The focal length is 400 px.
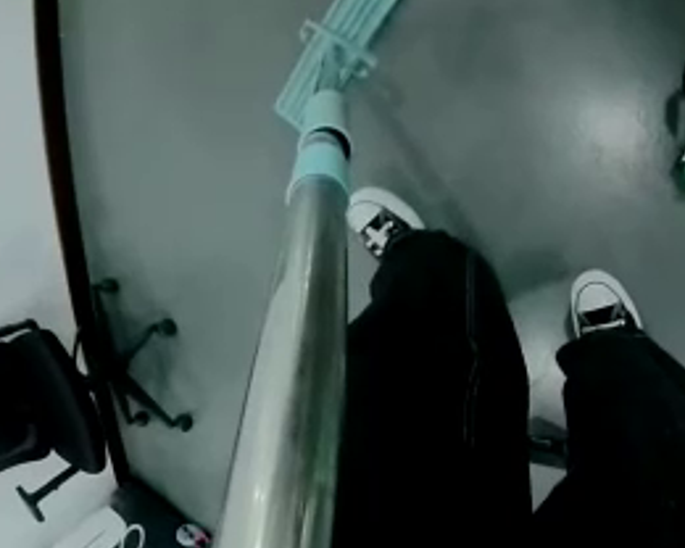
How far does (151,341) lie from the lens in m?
1.437

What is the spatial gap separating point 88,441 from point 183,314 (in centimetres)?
53.6

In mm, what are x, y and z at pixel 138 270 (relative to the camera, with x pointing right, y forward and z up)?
(-745, 1376, 44)

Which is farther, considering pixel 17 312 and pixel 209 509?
pixel 209 509

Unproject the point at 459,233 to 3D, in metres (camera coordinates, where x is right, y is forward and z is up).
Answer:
(0.221, 0.784, 0.081)

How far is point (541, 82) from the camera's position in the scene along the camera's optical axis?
0.667 metres

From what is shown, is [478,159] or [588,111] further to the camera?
[478,159]

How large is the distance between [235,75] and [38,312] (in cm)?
127.6

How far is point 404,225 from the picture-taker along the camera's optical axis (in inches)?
31.94

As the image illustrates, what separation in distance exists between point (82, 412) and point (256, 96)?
3.356 ft

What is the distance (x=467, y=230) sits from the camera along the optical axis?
0.777 metres

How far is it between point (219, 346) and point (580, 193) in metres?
1.035

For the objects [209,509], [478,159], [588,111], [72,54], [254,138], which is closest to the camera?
[588,111]

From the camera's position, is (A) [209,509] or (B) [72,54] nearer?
(B) [72,54]

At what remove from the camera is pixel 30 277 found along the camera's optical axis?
4.489 feet

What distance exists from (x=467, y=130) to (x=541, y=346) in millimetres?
411

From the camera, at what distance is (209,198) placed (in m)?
1.112

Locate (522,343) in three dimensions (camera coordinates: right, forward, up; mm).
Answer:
(348, 751, -119)

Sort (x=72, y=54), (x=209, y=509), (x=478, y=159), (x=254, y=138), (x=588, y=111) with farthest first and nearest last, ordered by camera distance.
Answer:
(x=209, y=509)
(x=72, y=54)
(x=254, y=138)
(x=478, y=159)
(x=588, y=111)

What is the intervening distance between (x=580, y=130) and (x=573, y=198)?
0.368 ft

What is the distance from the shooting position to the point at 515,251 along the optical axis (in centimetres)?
73.8

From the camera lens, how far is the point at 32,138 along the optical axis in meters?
1.317

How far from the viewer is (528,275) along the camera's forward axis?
0.732 m
